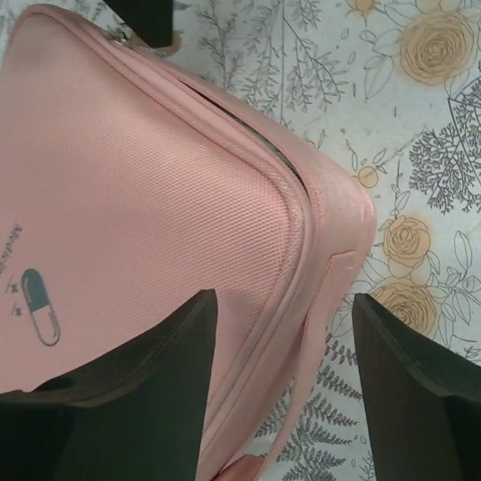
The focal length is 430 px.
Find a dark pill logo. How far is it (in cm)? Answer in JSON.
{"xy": [41, 310], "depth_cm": 21.2}
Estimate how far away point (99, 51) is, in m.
0.20
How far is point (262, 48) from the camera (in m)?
0.28
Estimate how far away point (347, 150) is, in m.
0.25
